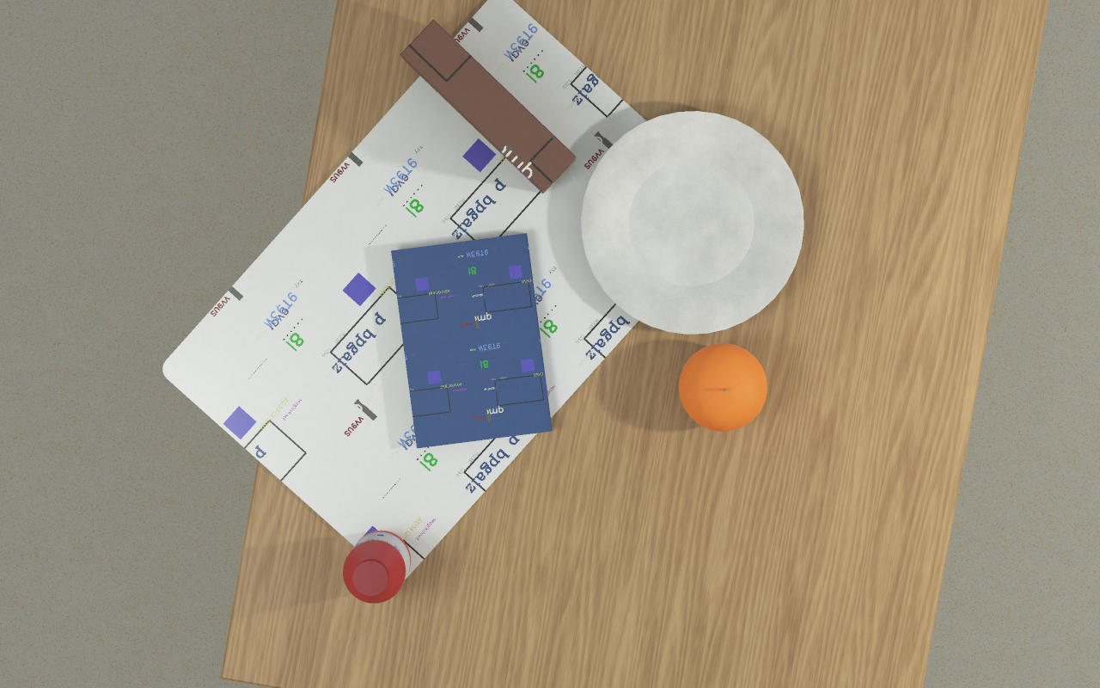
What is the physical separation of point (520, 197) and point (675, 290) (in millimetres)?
162

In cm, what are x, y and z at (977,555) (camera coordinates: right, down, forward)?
(49.9, 24.6, 283.6)

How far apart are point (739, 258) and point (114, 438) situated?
0.962 meters

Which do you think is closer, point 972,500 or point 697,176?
point 697,176

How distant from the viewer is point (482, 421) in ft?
7.137

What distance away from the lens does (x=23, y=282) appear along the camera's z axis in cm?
283.0

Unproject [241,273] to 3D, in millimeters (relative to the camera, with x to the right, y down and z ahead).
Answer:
(-360, -83, 2828)

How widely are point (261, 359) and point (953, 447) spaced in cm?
62.9

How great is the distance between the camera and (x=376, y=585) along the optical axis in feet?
6.796

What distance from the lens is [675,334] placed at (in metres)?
2.190

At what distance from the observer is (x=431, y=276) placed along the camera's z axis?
2.171 meters

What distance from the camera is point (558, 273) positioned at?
7.169 feet

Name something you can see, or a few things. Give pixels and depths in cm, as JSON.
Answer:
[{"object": "plate", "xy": [692, 222], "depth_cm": 217.9}, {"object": "book", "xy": [472, 340], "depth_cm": 217.3}]

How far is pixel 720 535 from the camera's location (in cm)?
219.6

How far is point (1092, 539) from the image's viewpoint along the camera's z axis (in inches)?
111.61

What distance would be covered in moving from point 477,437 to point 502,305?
12.0 centimetres

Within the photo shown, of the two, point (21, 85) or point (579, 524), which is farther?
point (21, 85)
